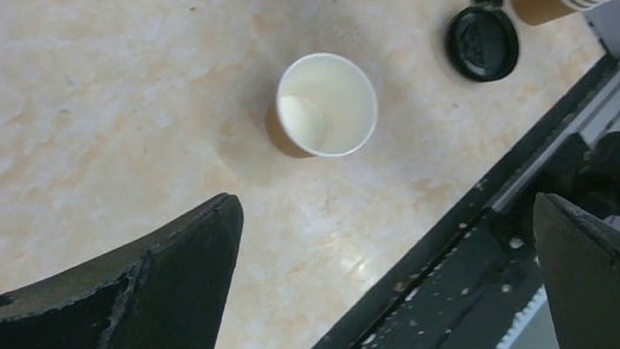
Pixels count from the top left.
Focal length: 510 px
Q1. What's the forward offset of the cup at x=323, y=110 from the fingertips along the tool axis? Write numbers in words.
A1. Twenty-seven centimetres

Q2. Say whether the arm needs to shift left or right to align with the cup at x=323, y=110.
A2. Left

